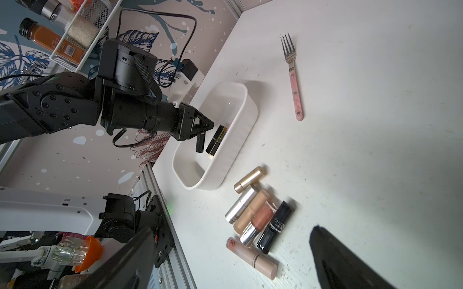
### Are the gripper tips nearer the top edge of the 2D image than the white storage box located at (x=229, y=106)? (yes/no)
no

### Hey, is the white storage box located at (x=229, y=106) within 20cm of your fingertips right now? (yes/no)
no

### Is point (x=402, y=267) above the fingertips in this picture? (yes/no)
no

